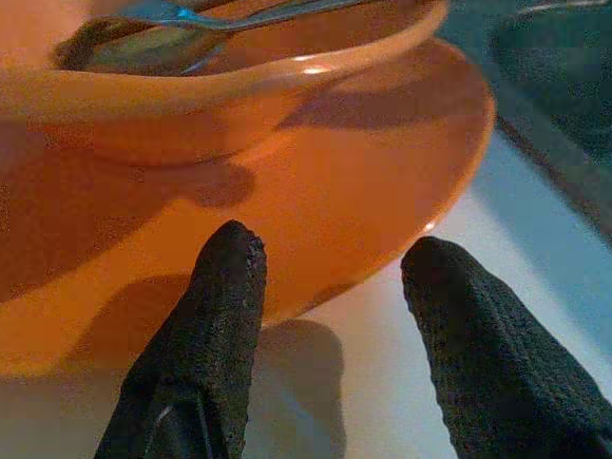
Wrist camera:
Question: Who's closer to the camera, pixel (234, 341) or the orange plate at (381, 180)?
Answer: pixel (234, 341)

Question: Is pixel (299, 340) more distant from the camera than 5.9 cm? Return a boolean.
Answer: true

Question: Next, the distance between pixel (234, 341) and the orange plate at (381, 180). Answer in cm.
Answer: approx. 9.9 cm

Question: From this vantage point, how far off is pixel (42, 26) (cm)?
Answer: approx. 15.0 cm

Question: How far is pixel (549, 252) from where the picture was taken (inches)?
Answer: approx. 5.9 in

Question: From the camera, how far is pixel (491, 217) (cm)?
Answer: approx. 15.6 cm

